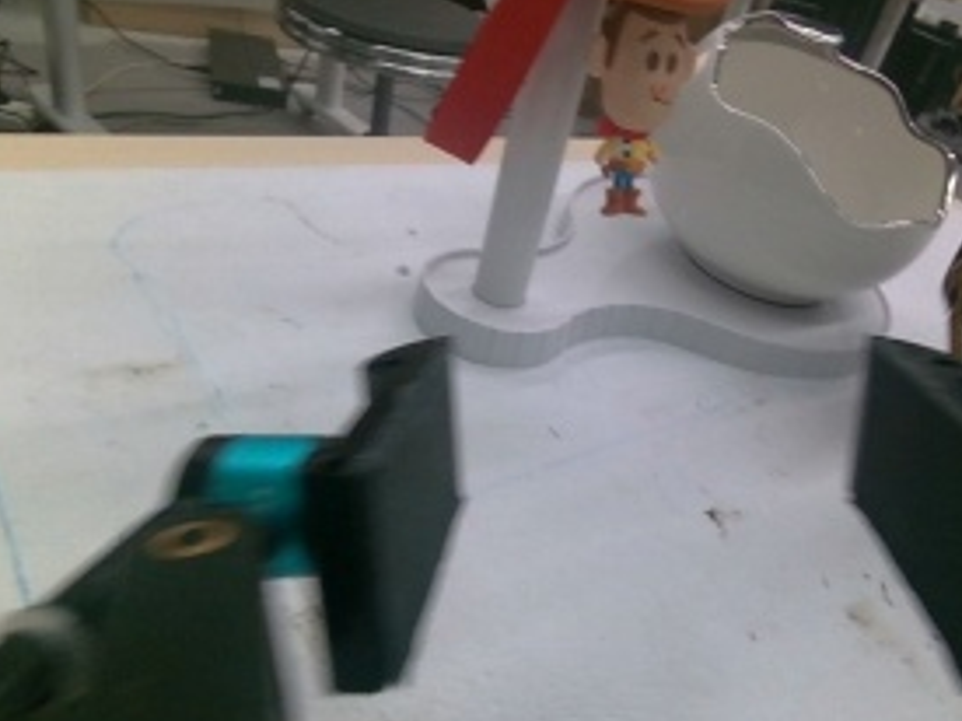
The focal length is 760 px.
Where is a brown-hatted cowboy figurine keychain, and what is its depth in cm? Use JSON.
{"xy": [645, 47], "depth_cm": 20.5}
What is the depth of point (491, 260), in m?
0.27
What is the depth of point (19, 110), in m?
1.51
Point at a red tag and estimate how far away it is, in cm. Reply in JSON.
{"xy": [522, 19], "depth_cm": 20.3}
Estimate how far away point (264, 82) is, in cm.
196.9
